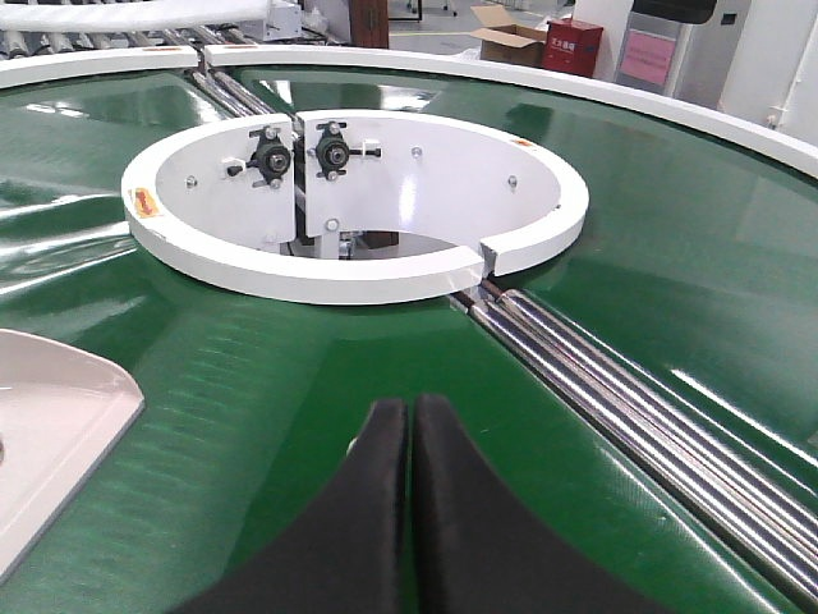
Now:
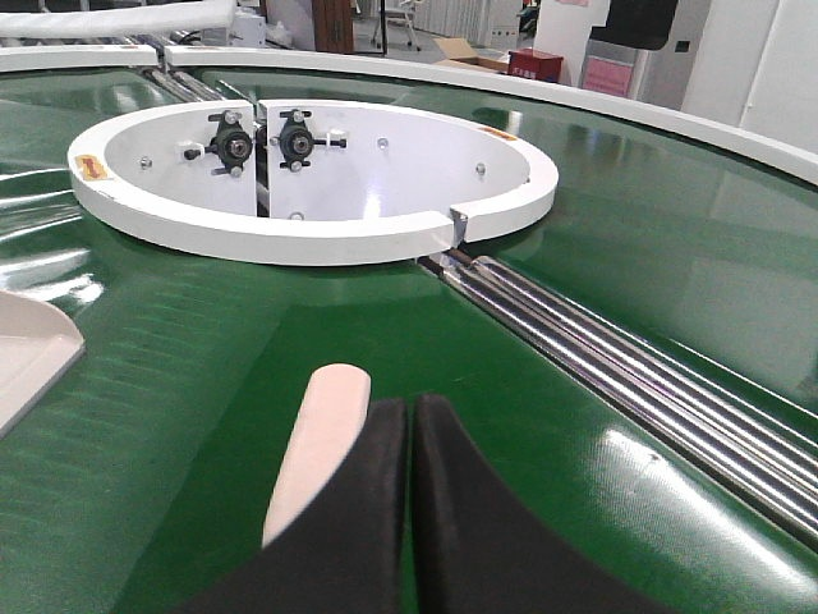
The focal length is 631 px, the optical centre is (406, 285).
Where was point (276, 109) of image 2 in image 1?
[313, 121]
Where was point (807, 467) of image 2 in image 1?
[811, 528]
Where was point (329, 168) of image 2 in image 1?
[364, 175]
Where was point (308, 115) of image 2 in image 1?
[344, 126]
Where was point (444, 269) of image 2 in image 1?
[474, 303]
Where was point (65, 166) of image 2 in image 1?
[118, 193]
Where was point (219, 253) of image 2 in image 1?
[264, 293]
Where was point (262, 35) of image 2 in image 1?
[298, 23]
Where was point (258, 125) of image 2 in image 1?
[296, 136]
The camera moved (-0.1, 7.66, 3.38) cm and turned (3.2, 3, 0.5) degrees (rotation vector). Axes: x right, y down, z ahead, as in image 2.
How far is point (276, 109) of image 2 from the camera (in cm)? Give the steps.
Same point in image 1: (313, 121)
Lens distortion: small
Corrected for the turn = (313, 121) rotated by (-3.2, -3, -0.5) degrees = (279, 158)
Shift in y = 158 - 109 = 49 px
Pixels from centre = 158 - 285 = -127 px
Depth = (focal length * move down - pixels from centre * move ahead) / shift = (631 * 7.66 - (-127) * 3.38) / 49 = (4833.46 - (-429.26)) / 49 = 5262.72 / 49 = 107.4 cm
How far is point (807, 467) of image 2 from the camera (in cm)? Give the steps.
Same point in image 1: (811, 528)
Lens distortion: small
Corrected for the turn = (811, 528) rotated by (-3.2, -3, -0.5) degrees = (777, 557)
Shift in y = 557 - 467 = 90 px
Pixels from centre = 557 - 285 = 272 px
Depth = (focal length * move down - pixels from centre * move ahead) / shift = (631 * 7.66 - 272 * 3.38) / 90 = (4833.46 - 919.36) / 90 = 3914.1 / 90 = 43.5 cm
